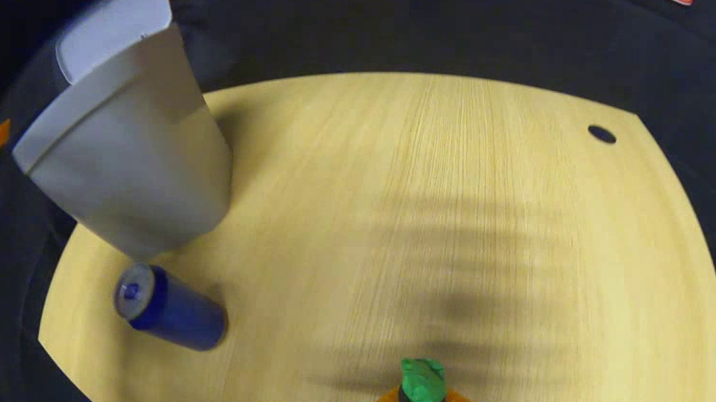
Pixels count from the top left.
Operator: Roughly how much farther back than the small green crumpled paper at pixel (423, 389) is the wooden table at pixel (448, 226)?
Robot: About 22.9 centimetres.
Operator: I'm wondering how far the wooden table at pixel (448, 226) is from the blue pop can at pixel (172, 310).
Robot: About 29.8 centimetres.
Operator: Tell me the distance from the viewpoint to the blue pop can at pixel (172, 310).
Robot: About 21.1 centimetres.
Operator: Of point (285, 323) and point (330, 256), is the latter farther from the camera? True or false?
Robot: True.
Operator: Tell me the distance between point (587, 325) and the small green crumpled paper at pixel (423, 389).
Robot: About 23.7 centimetres.
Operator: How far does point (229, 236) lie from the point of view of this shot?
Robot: About 36.9 centimetres.
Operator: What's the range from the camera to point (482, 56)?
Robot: About 49.7 centimetres.
